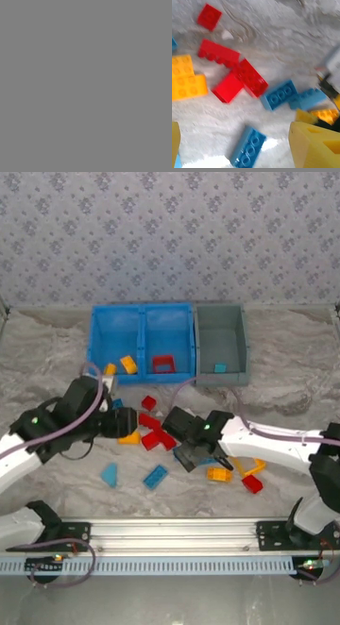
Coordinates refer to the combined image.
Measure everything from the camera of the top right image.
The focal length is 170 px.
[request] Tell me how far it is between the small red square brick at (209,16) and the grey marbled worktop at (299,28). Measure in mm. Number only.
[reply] 200
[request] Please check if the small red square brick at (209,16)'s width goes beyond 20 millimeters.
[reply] Yes
